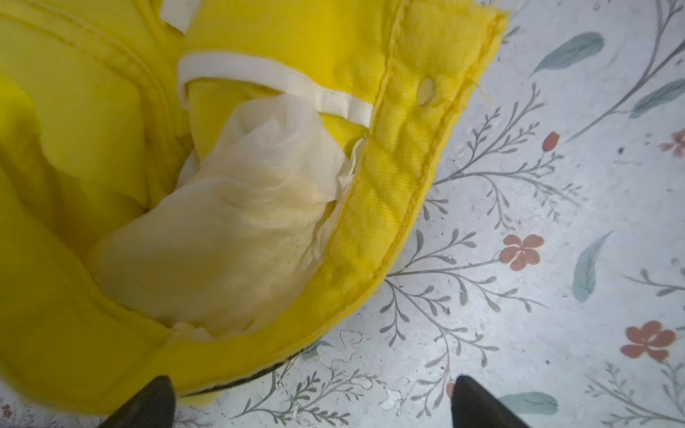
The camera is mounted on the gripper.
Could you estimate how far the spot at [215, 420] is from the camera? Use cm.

Maybe 19.0 cm.

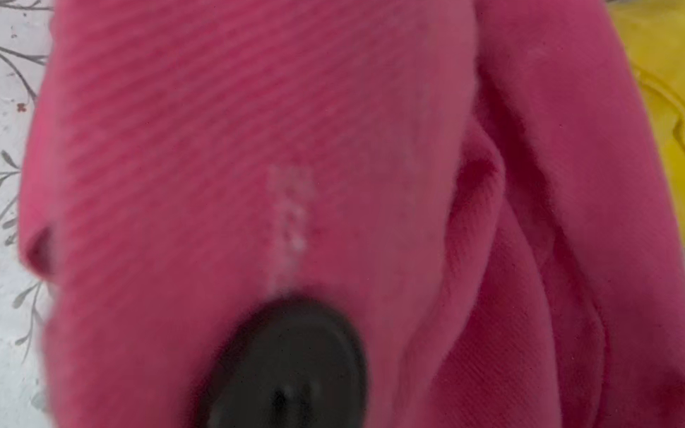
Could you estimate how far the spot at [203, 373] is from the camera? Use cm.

Maybe 6.2 cm.

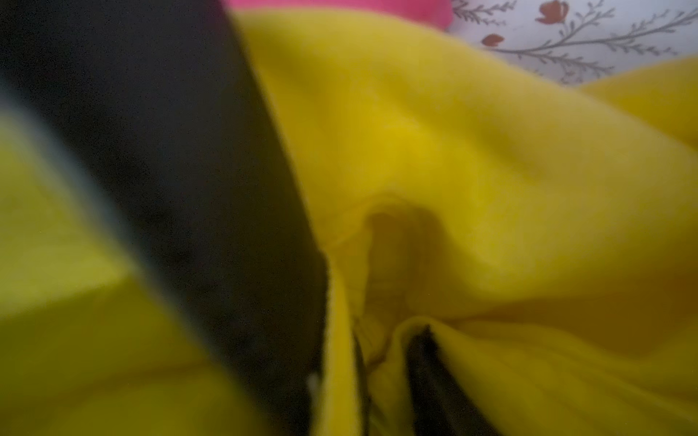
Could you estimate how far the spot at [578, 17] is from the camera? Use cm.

Maybe 13.4 cm.

